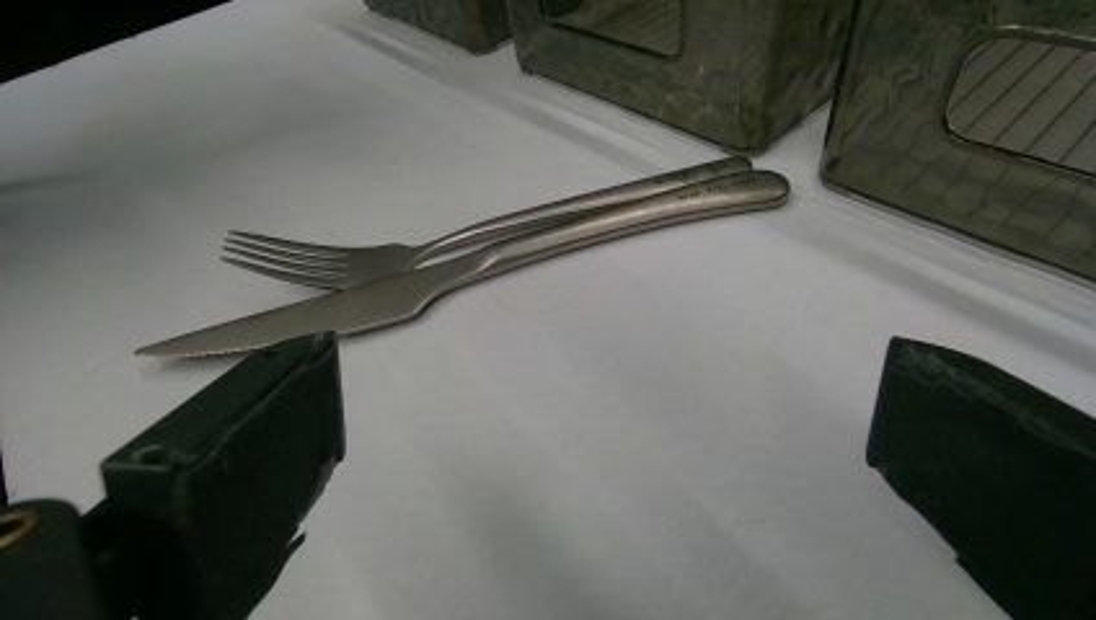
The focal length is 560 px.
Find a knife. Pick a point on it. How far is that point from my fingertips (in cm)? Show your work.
Where the fingertips would meet: at (591, 343), depth ~ 11.2 cm
Knife: at (386, 303), depth ~ 18.9 cm
Forward = object depth - fingertip depth = 18.9 - 11.2 = 7.7 cm
Right of the fingertips ~ -6.3 cm
Down from the fingertips ~ -0.9 cm
Total distance = sqrt(forward**2 + right**2 + down**2) = sqrt(7.7**2 + (-6.3)**2 + (-0.9)**2) = 10.0 cm
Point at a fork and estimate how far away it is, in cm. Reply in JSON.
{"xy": [332, 267], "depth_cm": 20.7}
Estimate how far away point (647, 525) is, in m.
0.130
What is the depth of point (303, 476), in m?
0.073
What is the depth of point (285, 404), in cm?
6.9
